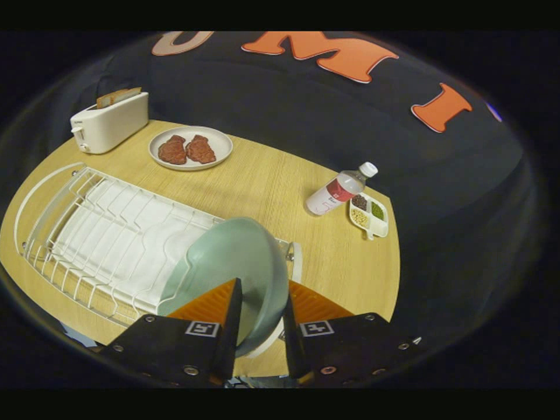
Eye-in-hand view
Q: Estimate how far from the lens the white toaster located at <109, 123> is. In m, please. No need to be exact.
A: about 0.24 m
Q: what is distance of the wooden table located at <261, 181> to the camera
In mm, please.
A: about 429 mm
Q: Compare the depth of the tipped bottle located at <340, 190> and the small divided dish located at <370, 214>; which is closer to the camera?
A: the tipped bottle
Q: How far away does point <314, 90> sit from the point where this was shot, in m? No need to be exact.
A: about 0.36 m
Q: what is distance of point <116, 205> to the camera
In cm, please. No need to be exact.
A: about 26 cm
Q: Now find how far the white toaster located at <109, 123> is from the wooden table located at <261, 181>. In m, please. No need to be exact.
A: about 0.39 m
